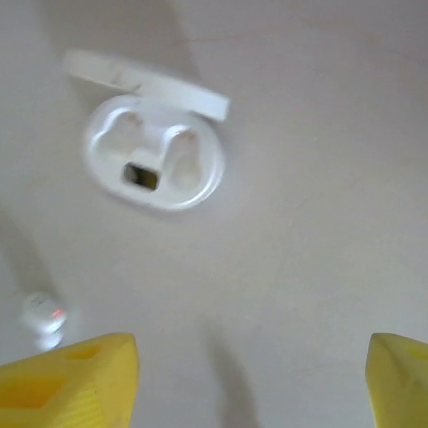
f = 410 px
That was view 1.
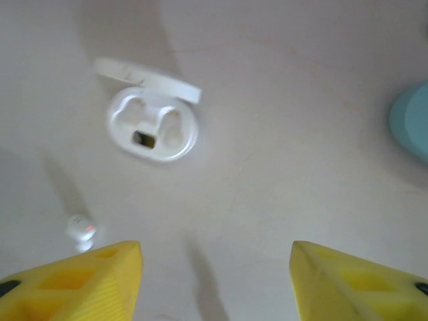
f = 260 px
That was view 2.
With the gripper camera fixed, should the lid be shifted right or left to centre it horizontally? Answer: Right.
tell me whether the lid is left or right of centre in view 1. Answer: Left.
